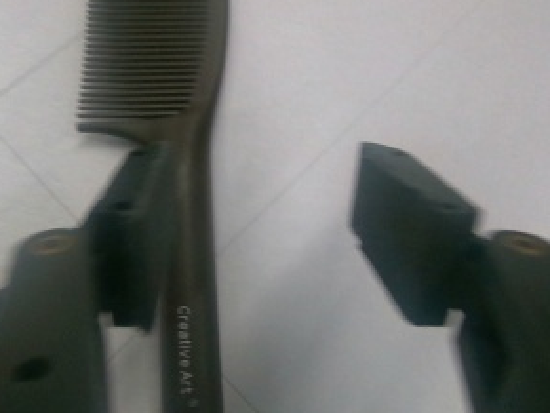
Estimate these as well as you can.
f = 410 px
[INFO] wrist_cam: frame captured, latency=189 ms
Camera distance of the surface at [170, 208]? Reply in plain English.
=> Relative to the camera, the surface at [170, 208] sits at a depth of 10cm.
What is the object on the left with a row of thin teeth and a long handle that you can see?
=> A comb
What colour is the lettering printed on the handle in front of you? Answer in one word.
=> White
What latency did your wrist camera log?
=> 189 ms
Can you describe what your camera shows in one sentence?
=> A dark comb with 'Creative Art' printed on its handle lies on a pale surface with faint lines, with my two dark gripper fingers in front of it.
closer one? the surface at [23, 31] / the surface at [476, 94]
Reply in plain English.
=> From the camera's viewpoint, the closer of the surface at [23, 31] and the surface at [476, 94] is the surface at [23, 31].
Which is at less depth: the surface at [442, 19] or the comb at [162, 73]? Reply in plain English.
=> The surface at [442, 19] and the comb at [162, 73] differ in depth, and the closer of them is the comb at [162, 73].
Which is at less depth: the surface at [413, 223] or the surface at [225, 396]? Reply in plain English.
=> In the comparison between the surface at [413, 223] and the surface at [225, 396], the closer to the camera is the surface at [413, 223].
